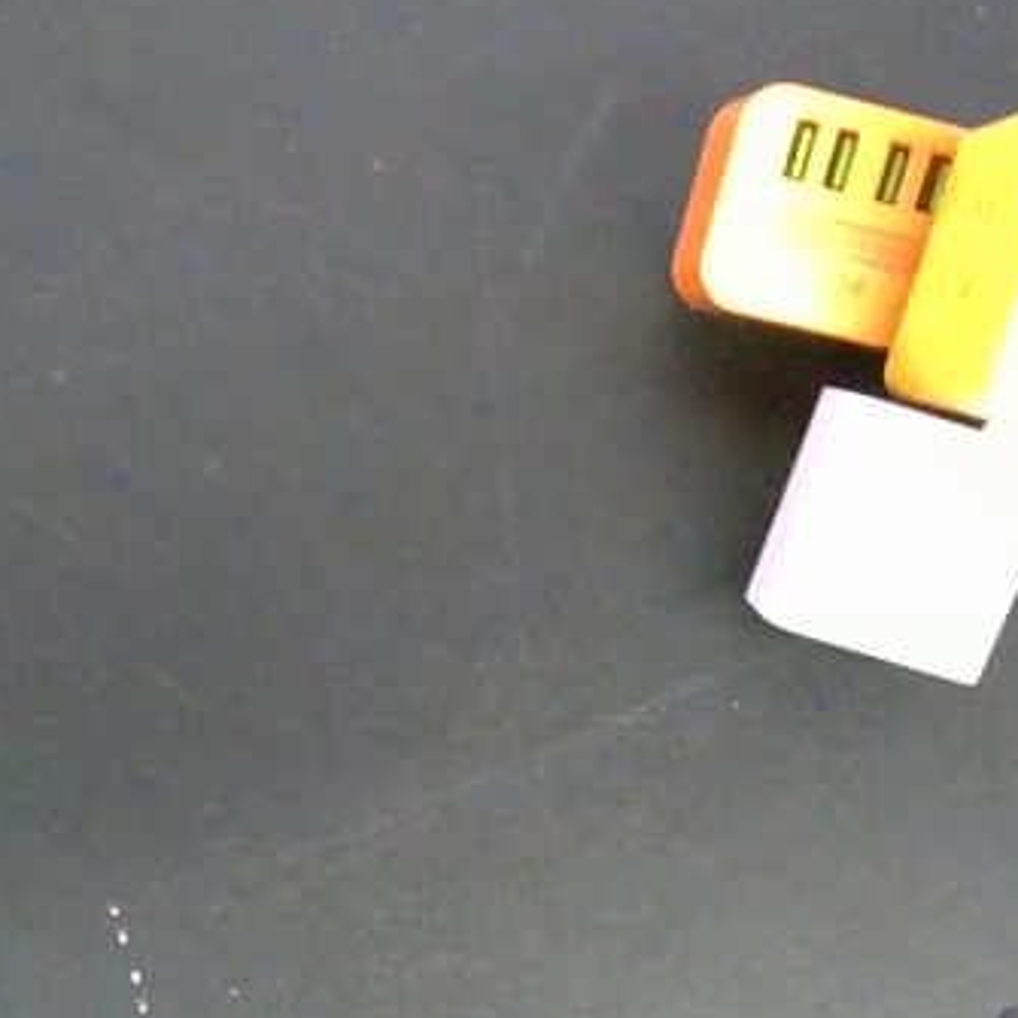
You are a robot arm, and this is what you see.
If you guide a person facing the camera toward the orange socket strip by clock directions, with 12 straight ahead, is it closer to 3 o'clock or 9 o'clock?
A) 3 o'clock
B) 9 o'clock
=> B
Does the orange socket strip lie within pixel columns width / 2 to width?
A) no
B) yes
=> B
